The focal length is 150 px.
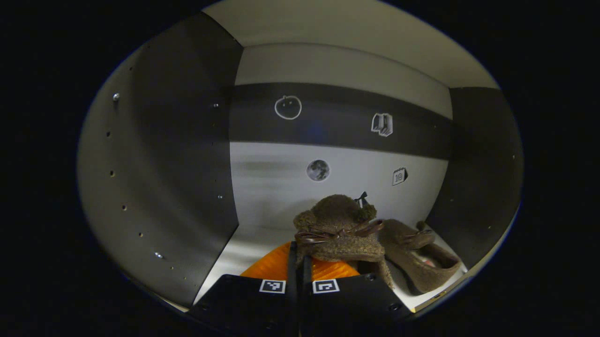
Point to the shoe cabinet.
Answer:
(164,164)

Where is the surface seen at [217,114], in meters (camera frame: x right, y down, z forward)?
(-0.121, -0.098, 0.183)

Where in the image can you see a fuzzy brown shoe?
(340,229)

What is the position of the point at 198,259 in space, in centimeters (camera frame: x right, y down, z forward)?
(-13.5, 13.3, 13.4)

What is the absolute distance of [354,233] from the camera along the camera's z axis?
115 millimetres

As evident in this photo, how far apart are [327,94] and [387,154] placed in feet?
0.499

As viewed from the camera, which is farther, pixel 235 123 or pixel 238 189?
pixel 238 189

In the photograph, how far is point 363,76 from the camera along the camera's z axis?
7.21 inches

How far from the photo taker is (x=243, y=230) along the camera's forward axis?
288mm

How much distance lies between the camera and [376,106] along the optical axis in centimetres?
20.0

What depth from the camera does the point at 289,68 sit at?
0.627 feet

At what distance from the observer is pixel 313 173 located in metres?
0.249

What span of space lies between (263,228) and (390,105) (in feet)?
1.211

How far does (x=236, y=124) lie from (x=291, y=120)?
97mm

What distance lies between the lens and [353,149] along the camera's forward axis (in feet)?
0.752

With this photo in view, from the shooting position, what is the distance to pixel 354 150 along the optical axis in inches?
9.03

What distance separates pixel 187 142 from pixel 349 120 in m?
0.228

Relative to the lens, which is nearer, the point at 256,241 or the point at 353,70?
the point at 353,70

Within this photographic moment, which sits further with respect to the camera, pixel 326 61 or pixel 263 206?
pixel 263 206
